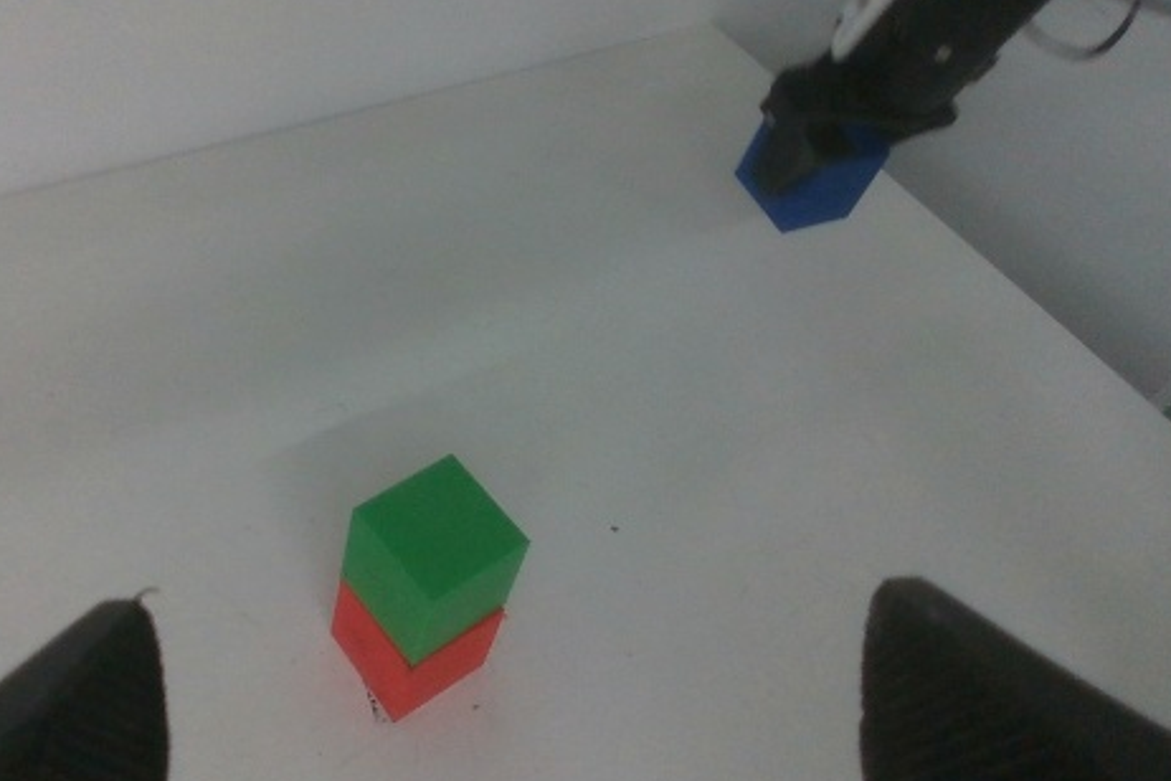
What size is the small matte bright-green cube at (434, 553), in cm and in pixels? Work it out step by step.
Actual size ≈ 6.7 cm
Edge pixels: (363, 601), (500, 509)
Size in pixels = √((500 - 363)² + (601 - 509)²) = 165 px
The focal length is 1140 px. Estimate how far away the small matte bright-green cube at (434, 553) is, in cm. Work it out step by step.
Depth = focal length × actual size / size in pixels = 1140 × 6.7 / 165 = 46.3 cm
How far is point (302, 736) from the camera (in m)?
0.482
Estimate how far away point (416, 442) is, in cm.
59.0
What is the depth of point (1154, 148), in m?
0.799
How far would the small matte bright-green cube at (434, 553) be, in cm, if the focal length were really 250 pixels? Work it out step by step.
Depth = focal length × actual size / size in pixels = 250 × 6.7 / 165 = 10.2 cm
